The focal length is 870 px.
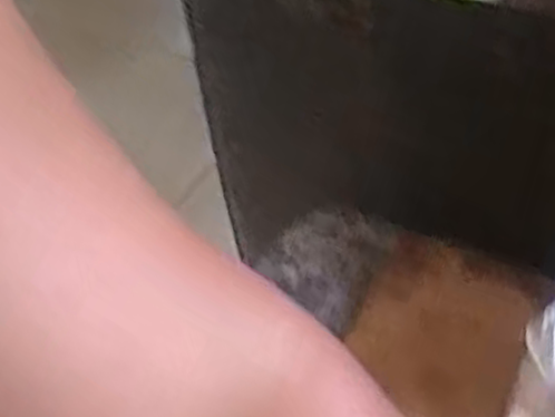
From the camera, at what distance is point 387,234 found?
741mm

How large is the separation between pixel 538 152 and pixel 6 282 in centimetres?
49.1

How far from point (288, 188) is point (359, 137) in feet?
0.332

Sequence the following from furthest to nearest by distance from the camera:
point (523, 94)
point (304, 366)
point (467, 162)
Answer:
point (467, 162)
point (523, 94)
point (304, 366)

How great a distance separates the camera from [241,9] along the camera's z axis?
69.9cm

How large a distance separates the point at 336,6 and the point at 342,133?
0.120 m

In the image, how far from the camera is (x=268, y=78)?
72.7 centimetres

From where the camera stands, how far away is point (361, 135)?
0.706m

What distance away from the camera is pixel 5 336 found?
0.859 ft

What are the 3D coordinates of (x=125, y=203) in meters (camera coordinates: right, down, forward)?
(-0.049, -0.002, 0.285)

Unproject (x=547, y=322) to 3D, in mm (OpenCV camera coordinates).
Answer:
(181, 77, 576)

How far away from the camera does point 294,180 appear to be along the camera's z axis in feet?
2.539

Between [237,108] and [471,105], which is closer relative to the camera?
[471,105]

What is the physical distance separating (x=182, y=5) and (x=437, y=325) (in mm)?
343

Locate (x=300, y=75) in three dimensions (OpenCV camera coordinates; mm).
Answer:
(19, -108, 704)

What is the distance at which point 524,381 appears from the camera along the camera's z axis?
1.880ft

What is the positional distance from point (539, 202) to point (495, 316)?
0.340ft

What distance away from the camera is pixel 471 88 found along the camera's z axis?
0.630m

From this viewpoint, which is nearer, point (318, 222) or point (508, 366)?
point (508, 366)

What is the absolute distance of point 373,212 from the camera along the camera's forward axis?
751mm

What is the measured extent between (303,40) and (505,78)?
0.161 meters

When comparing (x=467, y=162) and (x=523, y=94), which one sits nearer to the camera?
(x=523, y=94)

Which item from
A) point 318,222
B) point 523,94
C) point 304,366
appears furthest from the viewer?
point 318,222
